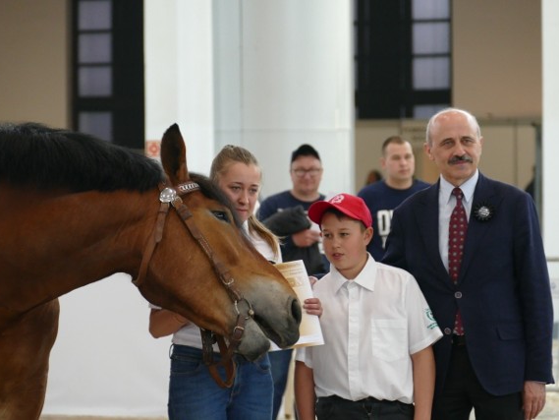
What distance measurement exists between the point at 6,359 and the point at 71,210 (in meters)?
0.73

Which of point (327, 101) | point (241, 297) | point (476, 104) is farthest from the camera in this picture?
point (476, 104)

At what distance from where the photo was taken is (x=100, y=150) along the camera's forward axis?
170 inches

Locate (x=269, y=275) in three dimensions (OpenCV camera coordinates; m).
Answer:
(-0.03, 0.18, 4.19)

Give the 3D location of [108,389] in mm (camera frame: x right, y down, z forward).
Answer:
(-1077, 1127, 9486)

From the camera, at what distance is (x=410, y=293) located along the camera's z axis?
512 cm

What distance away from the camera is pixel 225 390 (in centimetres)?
500

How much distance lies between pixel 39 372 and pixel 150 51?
11.1m

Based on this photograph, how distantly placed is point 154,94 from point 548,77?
4.13 metres

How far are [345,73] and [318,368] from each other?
1036 cm

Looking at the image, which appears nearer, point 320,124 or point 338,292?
point 338,292

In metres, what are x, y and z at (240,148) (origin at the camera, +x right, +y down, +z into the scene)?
(-0.14, -0.23, 5.54)

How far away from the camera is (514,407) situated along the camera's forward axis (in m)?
5.13

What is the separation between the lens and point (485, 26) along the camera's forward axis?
1103 inches

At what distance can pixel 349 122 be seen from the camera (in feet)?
51.2

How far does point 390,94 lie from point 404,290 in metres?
23.6

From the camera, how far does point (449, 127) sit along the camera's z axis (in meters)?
5.25

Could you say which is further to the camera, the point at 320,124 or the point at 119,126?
the point at 119,126

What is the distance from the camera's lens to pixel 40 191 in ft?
14.1

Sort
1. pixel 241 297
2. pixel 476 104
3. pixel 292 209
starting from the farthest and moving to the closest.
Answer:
pixel 476 104
pixel 292 209
pixel 241 297

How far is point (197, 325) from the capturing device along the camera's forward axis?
14.2 feet

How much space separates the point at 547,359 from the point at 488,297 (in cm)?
29

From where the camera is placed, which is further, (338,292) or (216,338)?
(338,292)
